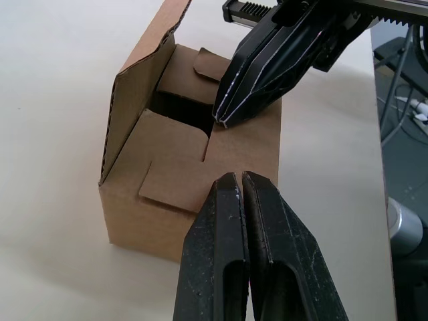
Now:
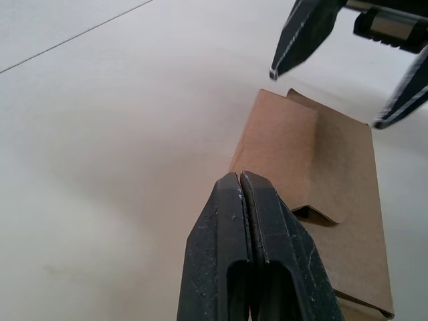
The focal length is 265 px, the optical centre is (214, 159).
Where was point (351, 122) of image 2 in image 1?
hidden
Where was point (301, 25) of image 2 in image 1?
moved
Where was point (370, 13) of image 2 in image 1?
moved
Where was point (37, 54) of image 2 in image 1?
out of view
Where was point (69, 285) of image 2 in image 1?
out of view
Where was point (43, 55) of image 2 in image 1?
out of view
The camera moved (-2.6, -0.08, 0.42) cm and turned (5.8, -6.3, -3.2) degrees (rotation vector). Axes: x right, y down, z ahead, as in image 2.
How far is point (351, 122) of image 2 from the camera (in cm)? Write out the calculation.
Same point in image 1: hidden, so can't triangulate
Estimated depth ~ 14.0 cm
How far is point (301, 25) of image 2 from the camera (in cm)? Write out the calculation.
Same point in image 1: it moved, so can't triangulate
Estimated depth ~ 11.3 cm
